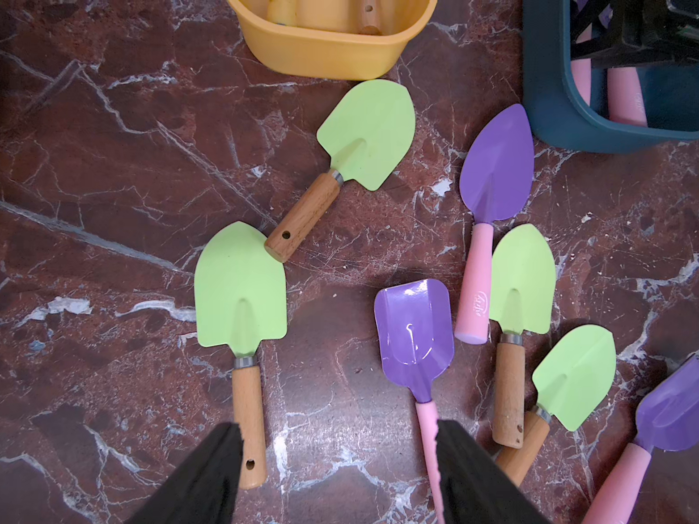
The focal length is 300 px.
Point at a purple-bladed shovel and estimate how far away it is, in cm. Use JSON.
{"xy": [495, 183], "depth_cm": 29.2}
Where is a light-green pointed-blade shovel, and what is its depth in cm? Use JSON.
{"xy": [241, 302], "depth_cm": 25.8}
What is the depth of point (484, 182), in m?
0.29
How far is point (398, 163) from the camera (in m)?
0.28
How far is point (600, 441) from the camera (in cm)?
30.1
